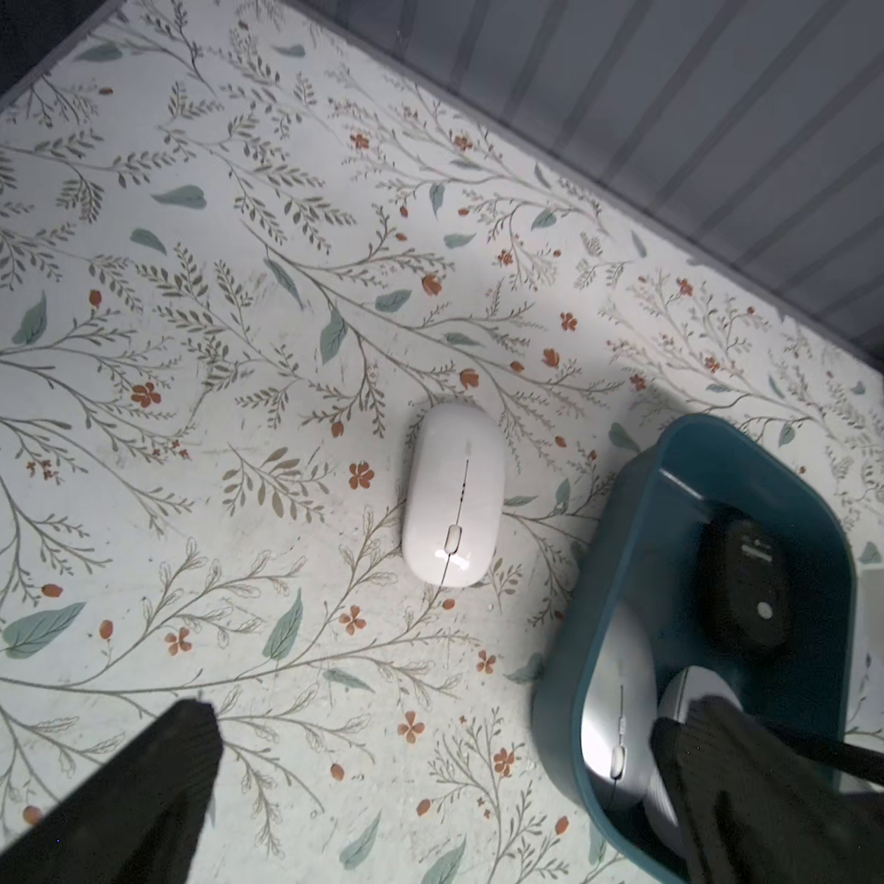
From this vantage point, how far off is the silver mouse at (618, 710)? 28.2 centimeters
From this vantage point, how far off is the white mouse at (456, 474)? 29.5 centimeters
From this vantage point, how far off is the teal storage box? 35.7 centimeters
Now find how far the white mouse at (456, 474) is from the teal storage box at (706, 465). 19.2 centimeters
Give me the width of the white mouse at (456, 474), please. 5.7 centimeters
